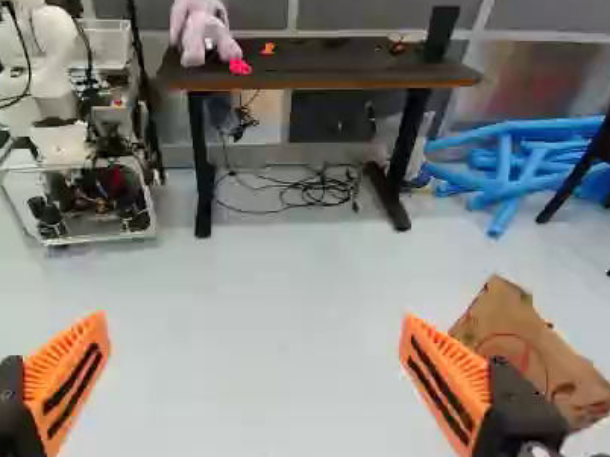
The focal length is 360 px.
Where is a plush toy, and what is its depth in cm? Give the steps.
Location: (199, 14)
Opposite edges: (171, 40), (226, 19)
Span in the image = √((226 - 171)² + (40 - 19)²) = 59 px
Physical span ≈ 21.2 cm
Depth = focal length × physical span / span in the image = 360 × 21.2 / 59 = 129.4 cm
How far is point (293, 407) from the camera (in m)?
1.013
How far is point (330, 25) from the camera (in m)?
1.610
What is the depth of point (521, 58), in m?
1.733
